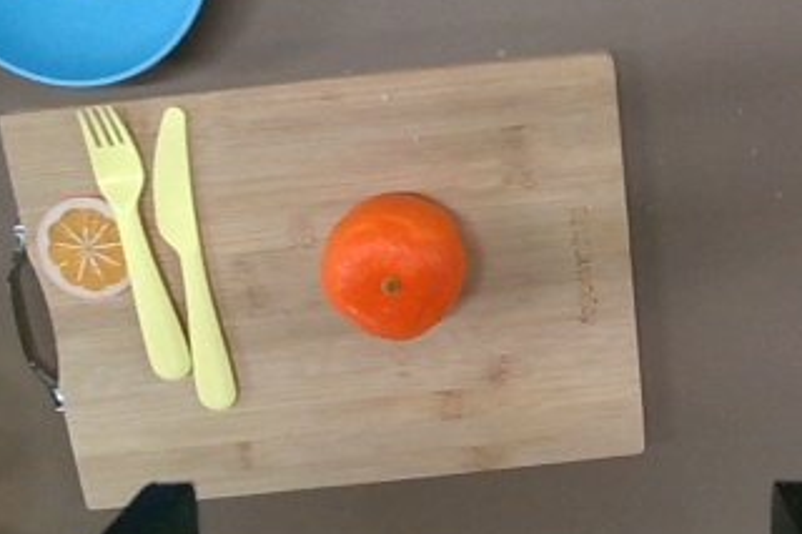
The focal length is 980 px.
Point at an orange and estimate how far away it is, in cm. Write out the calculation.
Location: (394, 264)
Endpoints: (345, 314), (448, 211)
Size in the image = √((448 - 345)² + (314 - 211)²) = 146 px
Physical size ≈ 7.2 cm
Depth = focal length · physical size / size in the image = 980 · 7.2 / 146 = 48.3 cm
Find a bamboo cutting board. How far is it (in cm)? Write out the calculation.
Location: (527, 377)
Endpoints: (51, 309), (627, 253)
Size in the image = √((627 - 51)² + (309 - 253)²) = 579 px
Physical size ≈ 31.7 cm
Depth = focal length · physical size / size in the image = 980 · 31.7 / 579 = 53.7 cm
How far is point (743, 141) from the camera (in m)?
0.539
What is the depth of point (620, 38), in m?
0.524
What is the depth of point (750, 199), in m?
0.546
